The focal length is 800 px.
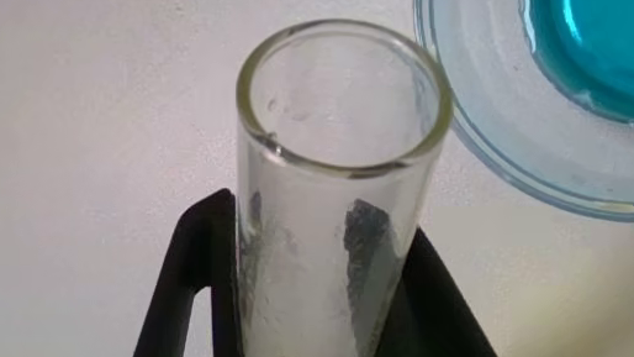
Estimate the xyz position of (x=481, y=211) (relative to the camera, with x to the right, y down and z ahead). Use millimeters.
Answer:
(45, 10, 228)

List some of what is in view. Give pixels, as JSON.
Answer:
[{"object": "yellow test tube", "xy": [323, 281]}]

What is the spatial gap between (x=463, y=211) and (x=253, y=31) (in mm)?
85

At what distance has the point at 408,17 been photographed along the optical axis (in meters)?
0.227

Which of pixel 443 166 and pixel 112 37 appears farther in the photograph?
pixel 112 37

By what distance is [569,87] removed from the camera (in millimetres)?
206

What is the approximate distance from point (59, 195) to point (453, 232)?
0.523 feet

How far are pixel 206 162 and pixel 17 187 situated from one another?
0.100 meters

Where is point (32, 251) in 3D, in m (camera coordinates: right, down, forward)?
(-0.120, 0.030, 0.323)

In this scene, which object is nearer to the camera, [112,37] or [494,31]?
[494,31]

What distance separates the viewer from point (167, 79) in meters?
0.270

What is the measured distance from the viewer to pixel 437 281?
11.1cm

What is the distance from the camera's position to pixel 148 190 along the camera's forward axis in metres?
0.285

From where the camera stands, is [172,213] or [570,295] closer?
[570,295]

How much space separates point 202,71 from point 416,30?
7.4cm

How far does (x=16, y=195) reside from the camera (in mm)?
320

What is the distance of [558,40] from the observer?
0.207 metres

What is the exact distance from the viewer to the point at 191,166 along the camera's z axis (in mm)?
273
